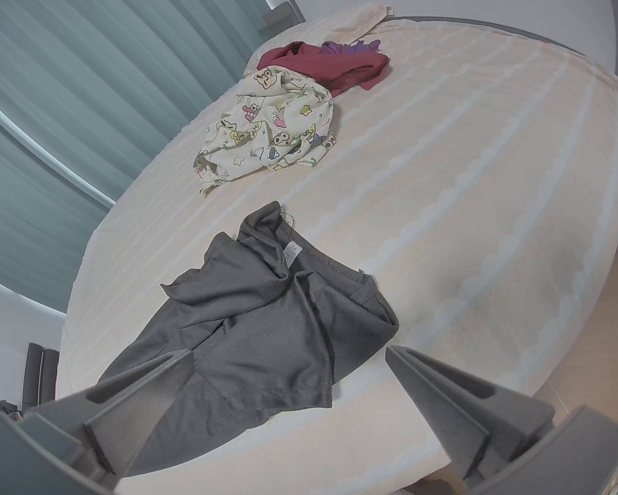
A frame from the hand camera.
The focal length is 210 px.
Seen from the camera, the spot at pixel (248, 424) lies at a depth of 6.3 in.
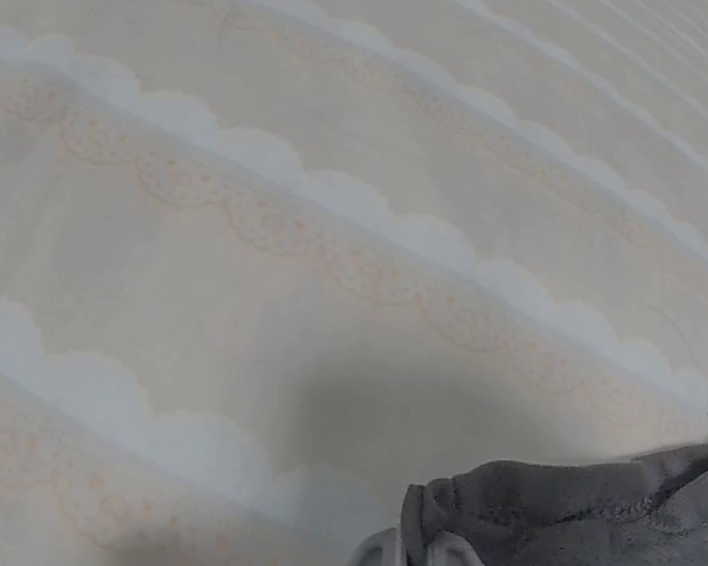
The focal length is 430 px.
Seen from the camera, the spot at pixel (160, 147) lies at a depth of 4.7 in.
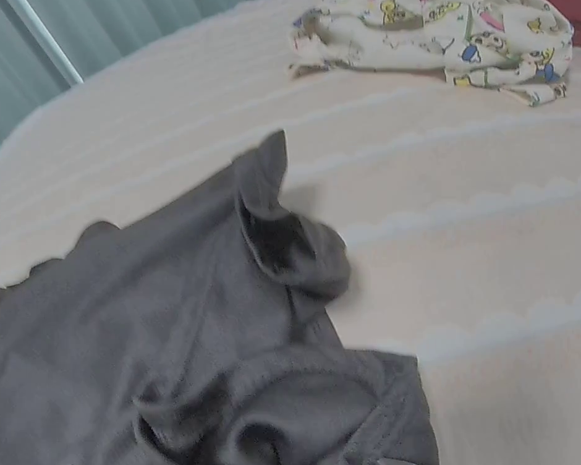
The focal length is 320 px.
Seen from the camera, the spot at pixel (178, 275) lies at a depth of 6.8 in.
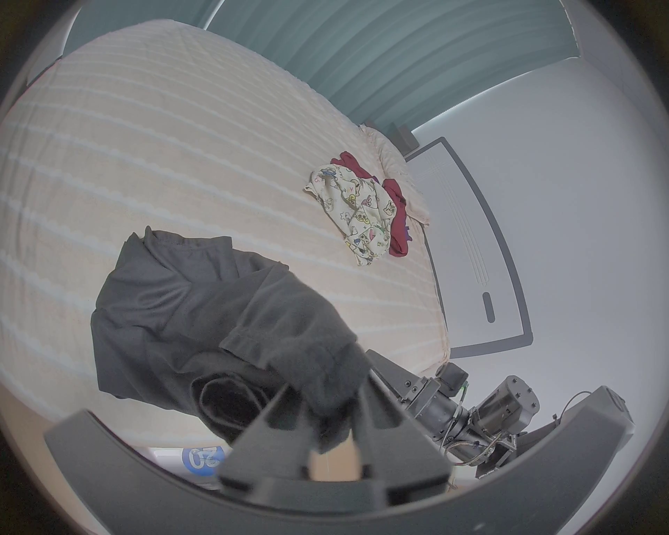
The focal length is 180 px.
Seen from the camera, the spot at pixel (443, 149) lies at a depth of 42.2 in.
